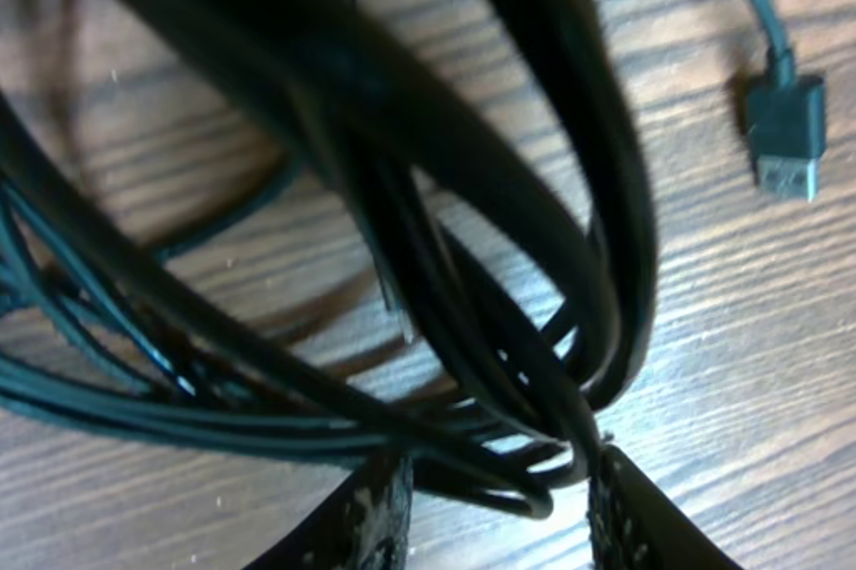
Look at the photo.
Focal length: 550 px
Q: how long the small plug in real life
(in inches) Reply in plain English.
A: close to 1.2 inches
Q: So how far away from us is the small plug in this picture, in inches? Reply in plain English.
A: About 4.6 inches from the camera.
